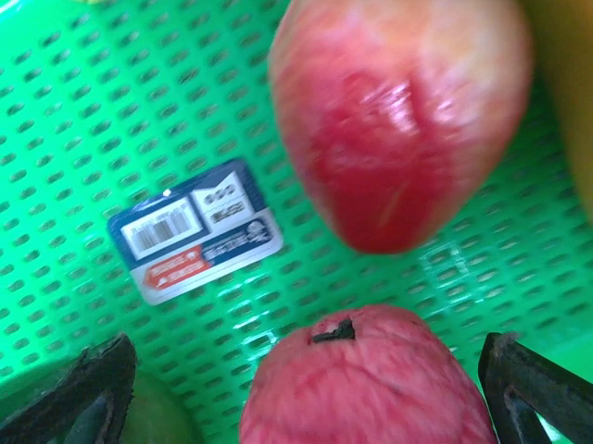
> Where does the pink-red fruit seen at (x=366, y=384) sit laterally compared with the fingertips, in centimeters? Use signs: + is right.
1.2
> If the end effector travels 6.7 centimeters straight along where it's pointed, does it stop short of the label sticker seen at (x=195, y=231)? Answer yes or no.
no
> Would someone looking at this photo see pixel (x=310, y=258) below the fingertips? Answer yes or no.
no
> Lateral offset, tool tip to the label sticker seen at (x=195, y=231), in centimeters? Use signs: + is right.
-3.9
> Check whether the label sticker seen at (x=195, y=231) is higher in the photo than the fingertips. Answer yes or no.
yes
